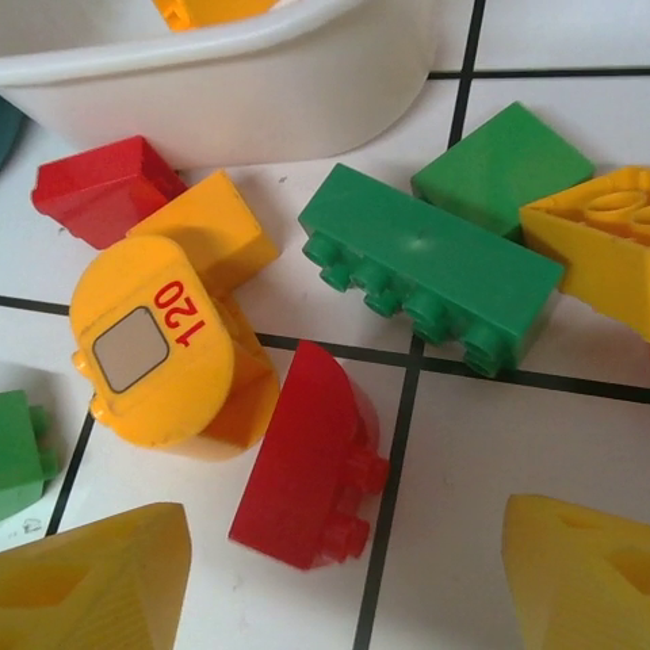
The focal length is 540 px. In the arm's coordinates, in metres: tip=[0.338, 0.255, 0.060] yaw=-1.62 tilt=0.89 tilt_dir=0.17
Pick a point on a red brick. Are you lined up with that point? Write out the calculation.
Red brick: pixel (304, 452)
Where the gripper would land if it went straight down: (393, 536)
Offset right in the image ≈ -0.013 m
Offset up in the image ≈ 0.016 m
Image right, in the arm's axes = (cos(yaw), sin(yaw)) = (cos(-1.62), sin(-1.62)) = (-0.049, -0.999)
Image up, in the arm's axes = (-sin(yaw), cos(yaw)) = (0.999, -0.049)
Move = offset right × image right + offset up × image up = -0.013 × (-0.049, -0.999) + 0.016 × (0.999, -0.049) = (0.017, 0.012) m
New position = tip + move = (0.338, 0.255) + (0.017, 0.012) = (0.355, 0.267) m
Length of the move = √(0.017² + 0.012²) = 0.021 m
Lined up (within 0.02 m)? 0.021 ≥ 0.02, so no
